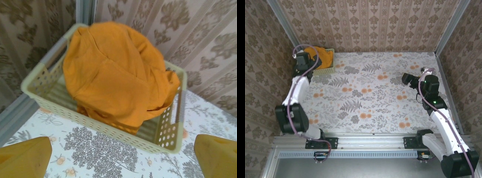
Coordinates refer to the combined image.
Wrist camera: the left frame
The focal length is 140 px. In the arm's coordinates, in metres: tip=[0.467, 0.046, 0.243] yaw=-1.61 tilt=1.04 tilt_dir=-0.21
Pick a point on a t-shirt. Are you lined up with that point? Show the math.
T-shirt: pixel (114, 74)
Going straight down, the gripper lands at: (90, 167)
Offset right in the picture ≈ 0.022 m
Offset up in the picture ≈ 0.153 m
Picture right, in the arm's axes = (cos(yaw), sin(yaw)) = (cos(-1.61), sin(-1.61)) = (-0.039, -0.999)
Picture up, in the arm's axes = (-sin(yaw), cos(yaw)) = (0.999, -0.039)
Move = offset right × picture right + offset up × picture up = 0.022 × (-0.039, -0.999) + 0.153 × (0.999, -0.039) = (0.152, -0.028) m
Target = tip + move = (0.467, 0.046) + (0.152, -0.028) = (0.619, 0.018) m
Length of the move = √(0.152² + (-0.028)²) = 0.155 m
Lined up (within 0.02 m)? 0.155 ≥ 0.02, so no
